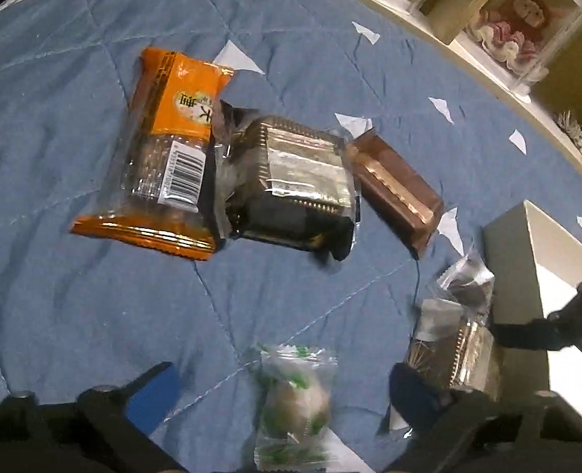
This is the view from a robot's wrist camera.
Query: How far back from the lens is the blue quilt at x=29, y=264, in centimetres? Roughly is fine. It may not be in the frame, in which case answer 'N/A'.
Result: I'd estimate 13 centimetres.
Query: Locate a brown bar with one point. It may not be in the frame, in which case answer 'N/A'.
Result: x=396, y=188
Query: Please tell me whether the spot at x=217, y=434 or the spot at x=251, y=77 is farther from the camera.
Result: The spot at x=251, y=77, I'd say.
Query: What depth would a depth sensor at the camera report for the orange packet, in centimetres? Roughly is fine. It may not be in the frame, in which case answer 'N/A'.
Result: That's 16 centimetres.
